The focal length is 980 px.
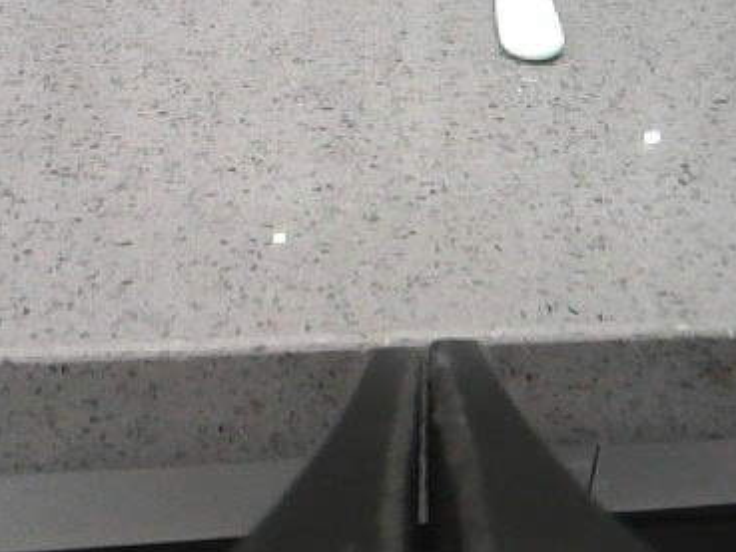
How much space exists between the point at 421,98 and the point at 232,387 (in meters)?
0.119

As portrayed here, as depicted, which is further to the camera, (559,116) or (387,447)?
(559,116)

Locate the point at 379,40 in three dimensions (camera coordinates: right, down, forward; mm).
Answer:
(4, -82, 336)

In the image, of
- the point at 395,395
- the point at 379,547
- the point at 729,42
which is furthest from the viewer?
the point at 729,42

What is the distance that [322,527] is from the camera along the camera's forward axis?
0.081 m

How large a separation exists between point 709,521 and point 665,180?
0.347 ft

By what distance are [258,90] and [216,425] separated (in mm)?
116

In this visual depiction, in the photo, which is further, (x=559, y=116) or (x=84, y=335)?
(x=559, y=116)

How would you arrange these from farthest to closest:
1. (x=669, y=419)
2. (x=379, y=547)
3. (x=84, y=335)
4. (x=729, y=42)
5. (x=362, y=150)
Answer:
(x=729, y=42), (x=362, y=150), (x=669, y=419), (x=84, y=335), (x=379, y=547)

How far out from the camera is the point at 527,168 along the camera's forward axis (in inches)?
10.95

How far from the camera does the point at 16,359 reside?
225mm

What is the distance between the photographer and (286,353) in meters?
0.227

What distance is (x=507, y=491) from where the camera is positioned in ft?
0.280

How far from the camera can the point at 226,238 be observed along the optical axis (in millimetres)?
255

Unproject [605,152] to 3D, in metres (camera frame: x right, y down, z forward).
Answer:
(0.070, -0.036, 0.285)

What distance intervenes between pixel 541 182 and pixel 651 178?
0.105 ft

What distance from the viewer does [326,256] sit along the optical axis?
24.9 centimetres

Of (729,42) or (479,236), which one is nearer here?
(479,236)

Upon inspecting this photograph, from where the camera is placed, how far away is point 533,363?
0.768 feet

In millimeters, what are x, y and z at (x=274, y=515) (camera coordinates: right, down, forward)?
(-8, 19, 84)

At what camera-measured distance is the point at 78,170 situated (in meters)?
0.276

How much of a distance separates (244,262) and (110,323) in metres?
0.035

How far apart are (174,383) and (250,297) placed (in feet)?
0.084
